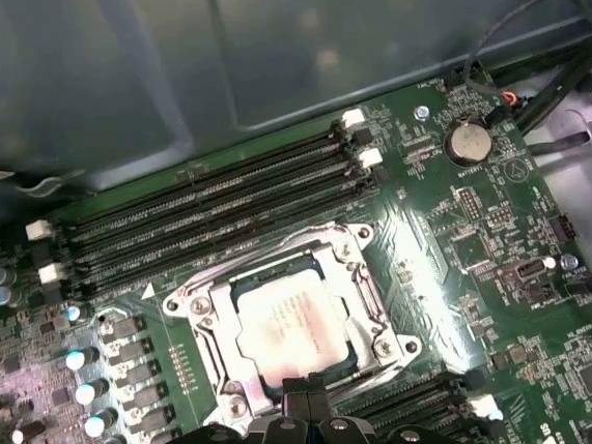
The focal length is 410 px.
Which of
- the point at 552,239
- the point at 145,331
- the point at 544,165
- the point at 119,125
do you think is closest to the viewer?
the point at 119,125

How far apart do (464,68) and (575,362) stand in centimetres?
14.6

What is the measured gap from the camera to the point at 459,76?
0.689ft

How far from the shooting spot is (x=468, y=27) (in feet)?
0.603

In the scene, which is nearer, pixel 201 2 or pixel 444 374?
pixel 201 2

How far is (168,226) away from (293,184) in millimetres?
62

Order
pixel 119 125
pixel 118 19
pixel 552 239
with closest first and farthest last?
1. pixel 118 19
2. pixel 119 125
3. pixel 552 239

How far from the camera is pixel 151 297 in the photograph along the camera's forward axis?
18.4 centimetres

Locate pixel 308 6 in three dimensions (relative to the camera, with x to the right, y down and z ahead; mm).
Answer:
(4, -67, 130)

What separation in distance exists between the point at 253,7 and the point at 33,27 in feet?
0.191

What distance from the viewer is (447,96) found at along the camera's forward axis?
0.214 m

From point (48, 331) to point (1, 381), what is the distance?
2.8 cm

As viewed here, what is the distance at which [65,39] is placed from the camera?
4.19 inches

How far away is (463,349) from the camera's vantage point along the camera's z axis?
0.188m

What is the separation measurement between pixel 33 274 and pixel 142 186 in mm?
64

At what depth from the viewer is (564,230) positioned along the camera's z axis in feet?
0.649

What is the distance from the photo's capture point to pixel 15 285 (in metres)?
0.181

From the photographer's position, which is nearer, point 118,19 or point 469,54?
point 118,19

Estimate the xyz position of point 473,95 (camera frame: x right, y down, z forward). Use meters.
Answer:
(0.091, -0.065, 0.216)

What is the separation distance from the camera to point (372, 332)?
0.181 metres

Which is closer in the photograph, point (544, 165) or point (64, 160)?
point (64, 160)

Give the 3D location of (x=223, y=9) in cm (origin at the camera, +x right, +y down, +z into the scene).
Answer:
(-2.1, -6.0, 11.7)

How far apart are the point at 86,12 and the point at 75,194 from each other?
10.9 cm
